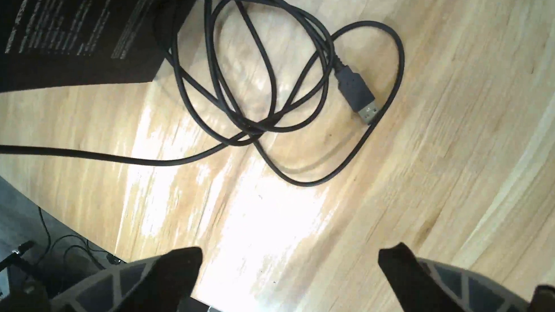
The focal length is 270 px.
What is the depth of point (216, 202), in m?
0.205
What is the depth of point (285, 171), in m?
0.195
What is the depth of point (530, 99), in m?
0.171
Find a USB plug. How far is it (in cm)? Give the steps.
Position in the image: (358, 93)
Edge pixels: (334, 59), (374, 119)
Size in pixels = sqrt((374 - 334)^2 + (119 - 59)^2) = 72 px
Actual size: about 4.6 cm
Depth = focal length * actual size / size in pixels = 270 * 4.6 / 72 = 17.2 cm
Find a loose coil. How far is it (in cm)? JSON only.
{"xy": [276, 77], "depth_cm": 17.6}
